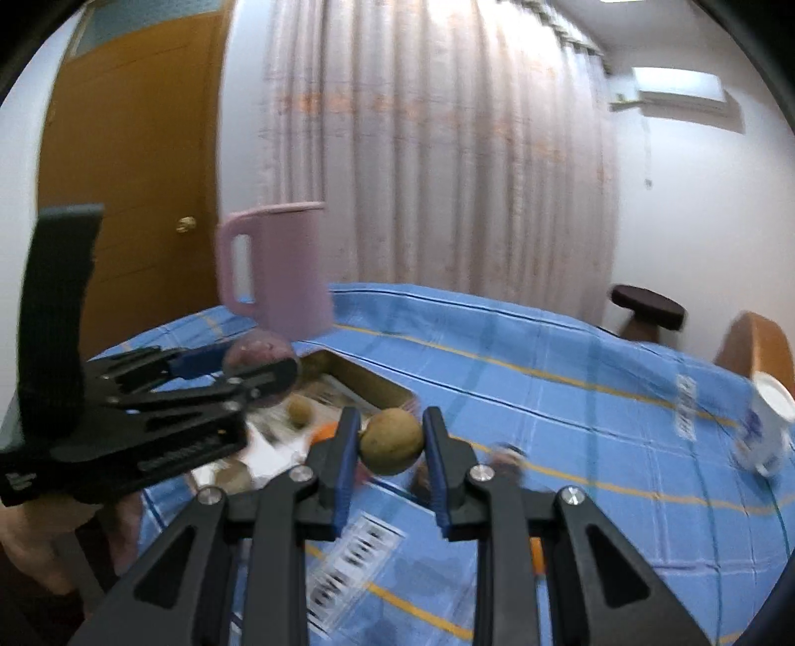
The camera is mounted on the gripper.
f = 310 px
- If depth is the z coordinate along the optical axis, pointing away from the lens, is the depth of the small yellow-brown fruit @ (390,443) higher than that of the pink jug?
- No.
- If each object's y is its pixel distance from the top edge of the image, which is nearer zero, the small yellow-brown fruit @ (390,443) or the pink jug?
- The pink jug.
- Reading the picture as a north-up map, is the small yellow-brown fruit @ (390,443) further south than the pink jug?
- Yes.
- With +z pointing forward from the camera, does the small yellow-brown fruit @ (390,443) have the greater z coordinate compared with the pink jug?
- No.
